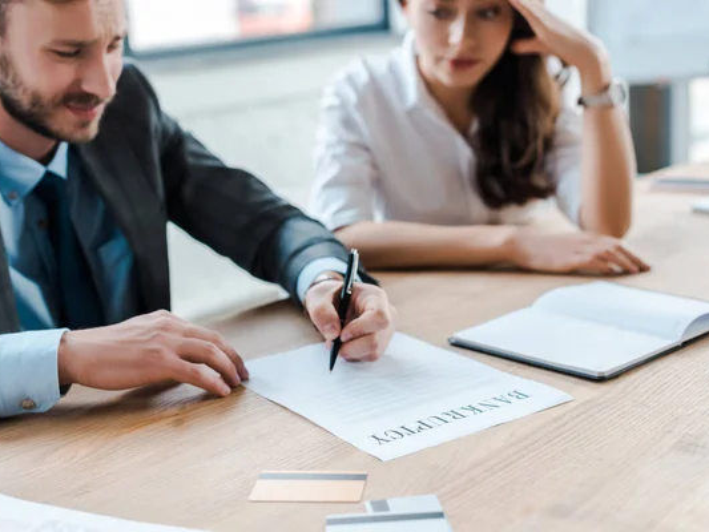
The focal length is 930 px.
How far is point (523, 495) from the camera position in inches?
31.3

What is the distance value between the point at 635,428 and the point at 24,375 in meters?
0.64

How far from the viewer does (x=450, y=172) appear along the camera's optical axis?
6.29 feet

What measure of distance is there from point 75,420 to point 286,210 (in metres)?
0.61

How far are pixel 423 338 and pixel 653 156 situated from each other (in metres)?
1.75

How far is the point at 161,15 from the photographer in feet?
9.64

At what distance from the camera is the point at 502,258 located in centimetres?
156

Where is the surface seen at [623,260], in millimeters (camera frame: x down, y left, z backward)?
(-10, -430, -1495)

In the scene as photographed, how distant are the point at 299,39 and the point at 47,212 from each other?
1.92 meters

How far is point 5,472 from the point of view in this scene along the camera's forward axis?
2.90 ft

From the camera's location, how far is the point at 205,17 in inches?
120

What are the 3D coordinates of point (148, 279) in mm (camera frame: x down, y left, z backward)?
(22, 332, -1490)

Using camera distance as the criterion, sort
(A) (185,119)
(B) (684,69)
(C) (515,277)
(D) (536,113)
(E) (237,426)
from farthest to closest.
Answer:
(A) (185,119), (B) (684,69), (D) (536,113), (C) (515,277), (E) (237,426)

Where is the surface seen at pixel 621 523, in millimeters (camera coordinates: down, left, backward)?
(204, -212, -741)

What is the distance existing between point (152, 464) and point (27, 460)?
131 mm

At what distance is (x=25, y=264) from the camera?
54.4 inches

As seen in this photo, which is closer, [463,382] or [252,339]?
[463,382]

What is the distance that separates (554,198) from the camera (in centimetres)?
205

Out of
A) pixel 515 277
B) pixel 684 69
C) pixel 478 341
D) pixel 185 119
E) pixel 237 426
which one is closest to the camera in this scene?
pixel 237 426

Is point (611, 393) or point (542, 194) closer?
point (611, 393)

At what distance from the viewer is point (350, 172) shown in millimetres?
1797

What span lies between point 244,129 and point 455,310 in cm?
168

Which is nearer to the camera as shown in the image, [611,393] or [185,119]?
[611,393]
